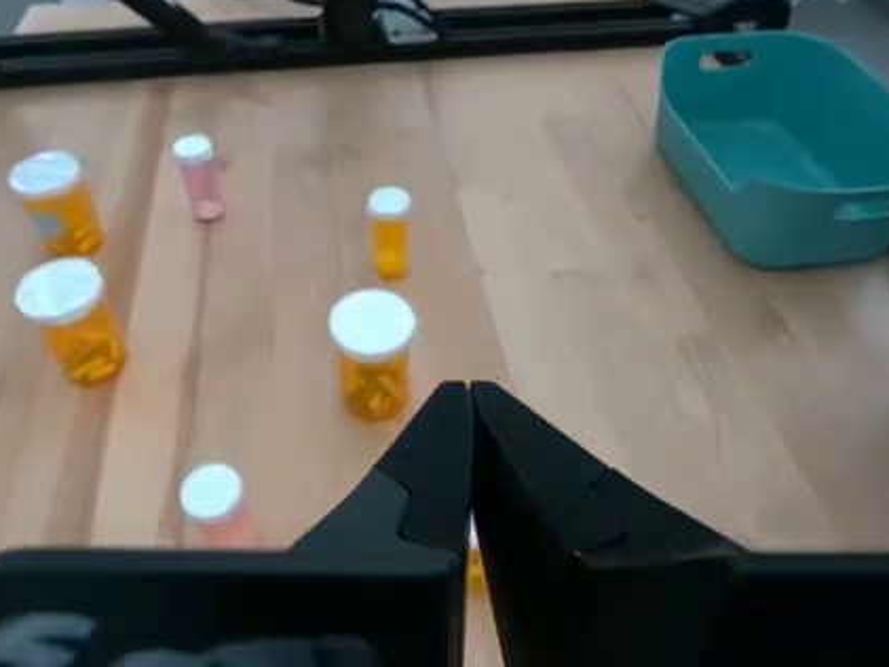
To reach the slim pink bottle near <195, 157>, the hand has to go left.
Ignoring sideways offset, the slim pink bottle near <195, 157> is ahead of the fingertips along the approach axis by 37.8 cm.
